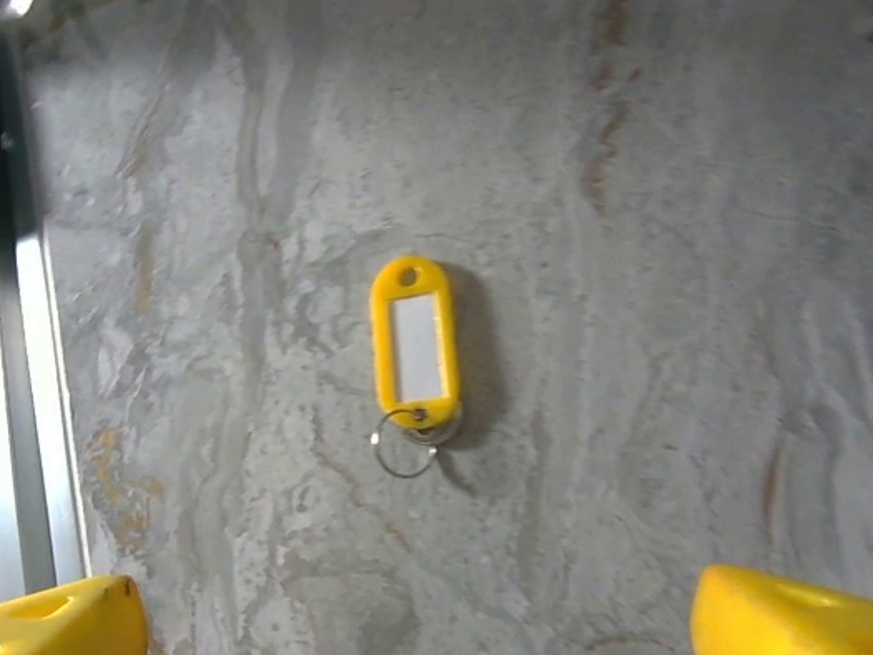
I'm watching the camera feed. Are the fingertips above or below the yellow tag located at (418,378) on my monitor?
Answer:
below
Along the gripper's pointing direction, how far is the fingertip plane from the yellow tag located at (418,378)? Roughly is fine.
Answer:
9 centimetres
